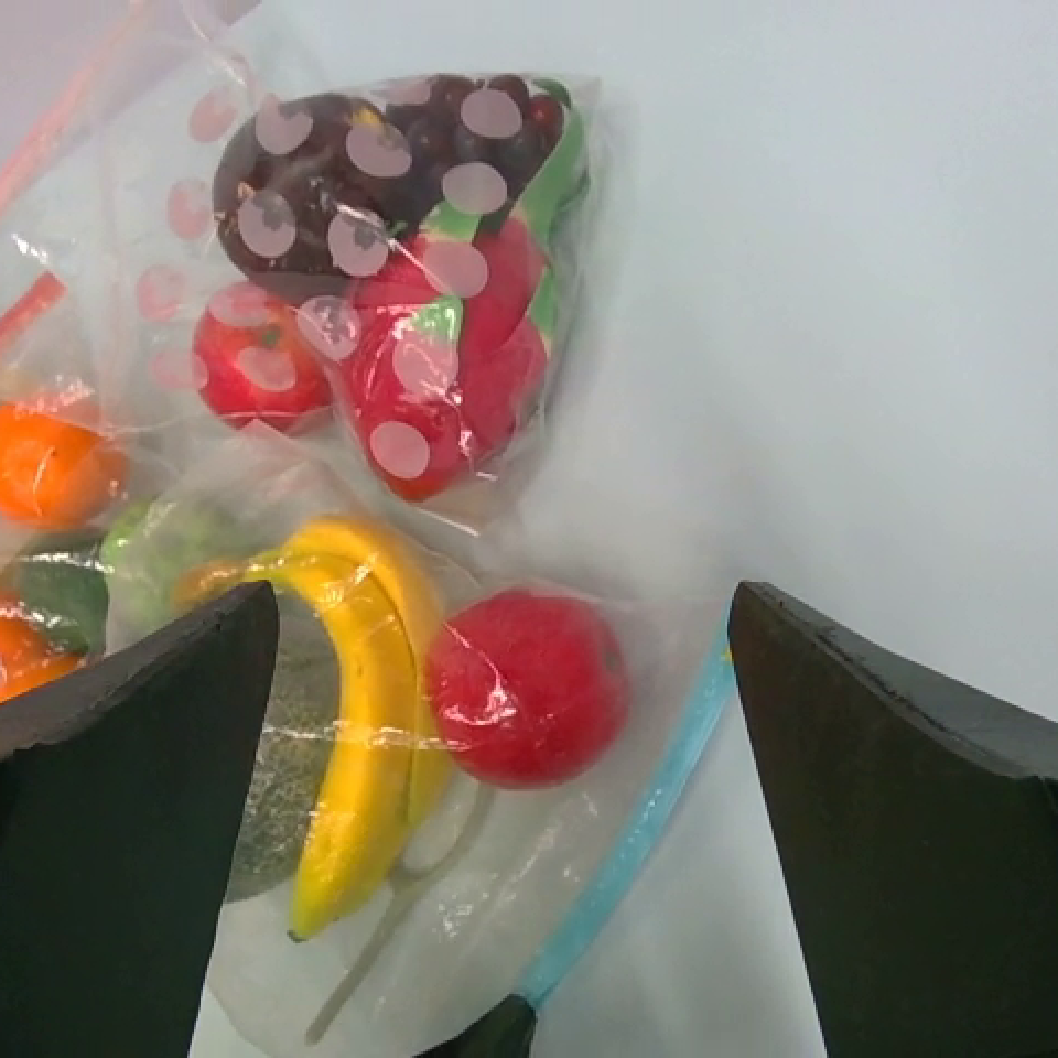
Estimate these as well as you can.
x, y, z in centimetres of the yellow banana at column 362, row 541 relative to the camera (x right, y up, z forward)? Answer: -5.8, -0.3, 35.7
